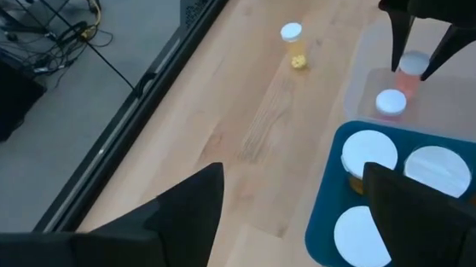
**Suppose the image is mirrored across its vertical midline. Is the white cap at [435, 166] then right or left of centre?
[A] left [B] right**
A

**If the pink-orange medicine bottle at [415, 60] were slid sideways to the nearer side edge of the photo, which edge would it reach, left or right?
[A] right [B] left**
A

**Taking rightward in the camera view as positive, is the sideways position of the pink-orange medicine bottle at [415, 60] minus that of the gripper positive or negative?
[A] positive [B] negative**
A

